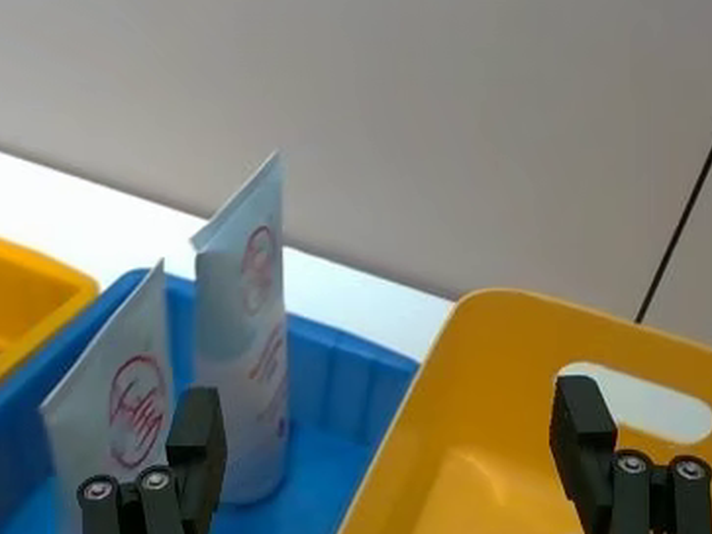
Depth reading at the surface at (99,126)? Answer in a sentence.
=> The distance from the camera to the surface at (99,126) comes out to 581 mm.
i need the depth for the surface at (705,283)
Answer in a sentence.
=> The surface at (705,283) appears at a camera distance of 474 mm.
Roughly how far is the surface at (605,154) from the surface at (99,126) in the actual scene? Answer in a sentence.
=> The 3D distance between the surface at (605,154) and the surface at (99,126) comes to 362 mm.
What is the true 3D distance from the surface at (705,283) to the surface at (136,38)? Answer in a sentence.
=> The direct distance between the surface at (705,283) and the surface at (136,38) works out to 402 mm.
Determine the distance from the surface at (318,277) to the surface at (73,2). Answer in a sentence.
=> The distance separating the surface at (318,277) and the surface at (73,2) is roughly 248 mm.
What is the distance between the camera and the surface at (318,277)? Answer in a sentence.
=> Relative to the camera, the surface at (318,277) sits at a depth of 554 mm.
